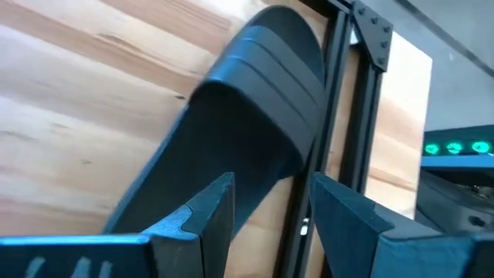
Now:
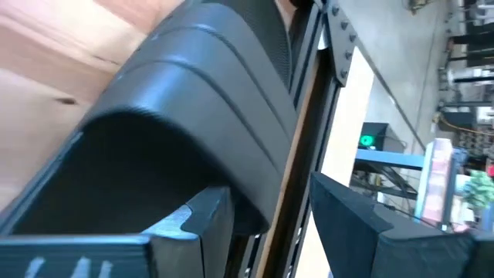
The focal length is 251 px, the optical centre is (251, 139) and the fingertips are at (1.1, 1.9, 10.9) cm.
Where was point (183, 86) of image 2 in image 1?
[237, 68]
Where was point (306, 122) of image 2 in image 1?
[353, 109]
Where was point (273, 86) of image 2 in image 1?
[301, 70]
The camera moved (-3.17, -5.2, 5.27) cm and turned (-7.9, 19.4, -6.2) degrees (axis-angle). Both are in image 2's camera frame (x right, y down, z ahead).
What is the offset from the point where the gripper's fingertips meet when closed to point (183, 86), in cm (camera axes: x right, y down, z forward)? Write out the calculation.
Same point in image 1: (237, 68)
Lens distortion: small
With the camera's turn undone = (237, 68) rotated by (7.9, -19.4, 6.2) degrees = (155, 15)
Shift in y = 15 - 86 = -71 px
Pixels from centre = 15 - 139 = -124 px
Depth = (focal length * move down - pixels from centre * move ahead) / shift = (251 * (-5.2) - (-124) * 5.27) / (-71) = (-1305.2 - (-653.48)) / (-71) = -651.72 / (-71) = 9.2 cm
Right of the camera = (x - centre x) * depth / focal length = (183 - 251) * 9.2 / 251 = -2.5 cm
Down from the camera = (y - centre y) * depth / focal length = (86 - 139) * 9.2 / 251 = -1.9 cm
From the fingertips = (right, down, depth) - fingertips = (-2.5, -1.9, 9.2) - (1.1, 1.9, 10.9) = (-3.6, -3.8, -1.7) cm
Between the fingers? no
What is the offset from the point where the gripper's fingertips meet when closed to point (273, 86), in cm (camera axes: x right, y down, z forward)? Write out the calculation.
Same point in image 1: (301, 70)
Lens distortion: small
With the camera's turn undone = (301, 70) rotated by (7.9, -19.4, 6.2) degrees = (225, 34)
Shift in y = 34 - 86 = -52 px
Pixels from centre = 34 - 139 = -105 px
Depth = (focal length * move down - pixels from centre * move ahead) / shift = (251 * (-5.2) - (-105) * 5.27) / (-52) = (-1305.2 - (-553.35)) / (-52) = -751.85 / (-52) = 14.5 cm
Right of the camera = (x - centre x) * depth / focal length = (273 - 251) * 14.5 / 251 = 1.3 cm
Down from the camera = (y - centre y) * depth / focal length = (86 - 139) * 14.5 / 251 = -3.1 cm
From the fingertips = (right, down, depth) - fingertips = (1.3, -3.1, 14.5) - (1.1, 1.9, 10.9) = (0.2, -5.0, 3.6) cm
Between the fingers? no
